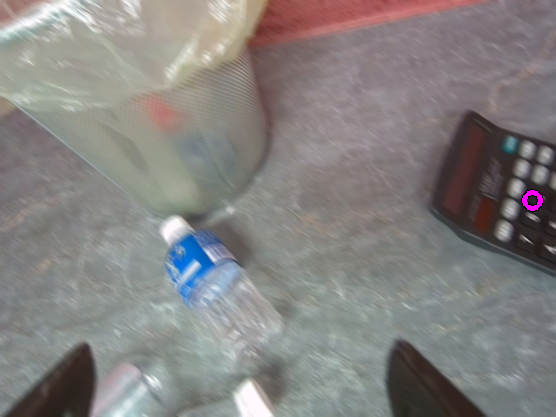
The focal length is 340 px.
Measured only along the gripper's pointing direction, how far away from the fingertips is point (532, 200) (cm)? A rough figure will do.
19
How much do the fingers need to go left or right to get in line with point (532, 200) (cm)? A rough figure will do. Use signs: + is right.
27
